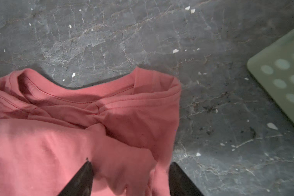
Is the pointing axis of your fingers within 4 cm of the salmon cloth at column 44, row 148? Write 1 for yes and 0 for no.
0
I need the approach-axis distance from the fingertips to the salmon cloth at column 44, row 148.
approx. 2.3 cm
